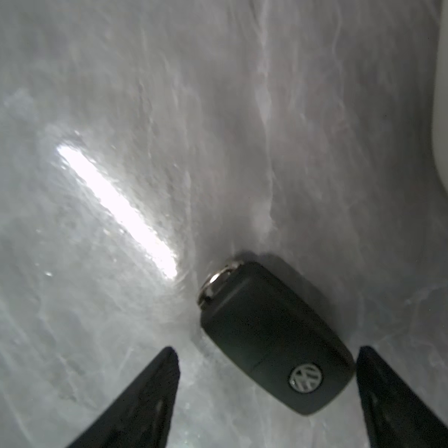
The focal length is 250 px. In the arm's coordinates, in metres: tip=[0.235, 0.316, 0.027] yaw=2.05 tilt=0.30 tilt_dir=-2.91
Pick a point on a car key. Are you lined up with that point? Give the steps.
Car key: pixel (273, 337)
Spot straight below the gripper: (259, 361)
Gap right in the picture ≈ 0.005 m
Gap up in the picture ≈ 0.009 m
Picture right, in the arm's axes = (cos(yaw), sin(yaw)) = (cos(2.05), sin(2.05)) = (-0.461, 0.887)
Picture up, in the arm's axes = (-sin(yaw), cos(yaw)) = (-0.887, -0.461)
Move = gap right × picture right + gap up × picture up = 0.005 × (-0.461, 0.887) + 0.009 × (-0.887, -0.461) = (-0.010, 0.000) m
New position = tip + move = (0.235, 0.316) + (-0.010, 0.000) = (0.225, 0.316) m
Distance to move = √((-0.010)² + 0.000²) = 0.010 m
Lined up (within 0.02 m)? 0.010 < 0.02, so yes
